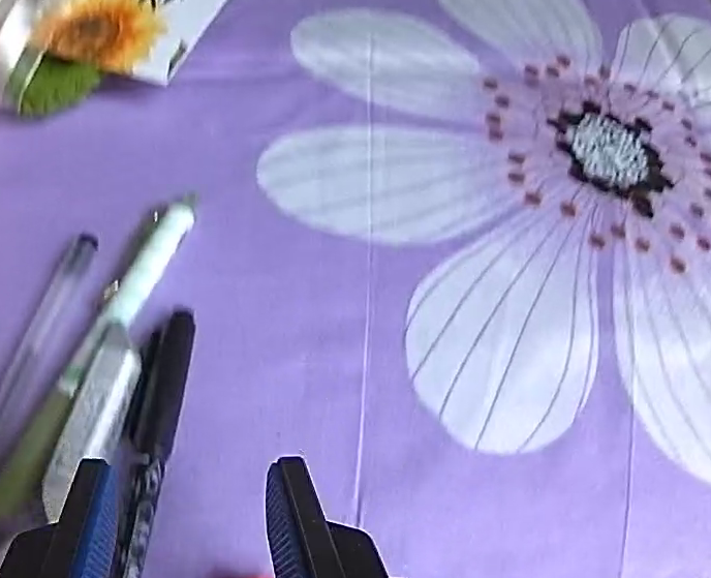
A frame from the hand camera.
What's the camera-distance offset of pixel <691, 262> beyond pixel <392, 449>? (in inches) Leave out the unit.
1.3
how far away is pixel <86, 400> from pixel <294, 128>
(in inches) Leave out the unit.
5.0
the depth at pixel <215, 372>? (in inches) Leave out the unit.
7.3
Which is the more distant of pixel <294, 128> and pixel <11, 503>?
pixel <294, 128>
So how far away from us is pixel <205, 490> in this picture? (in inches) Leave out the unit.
6.6
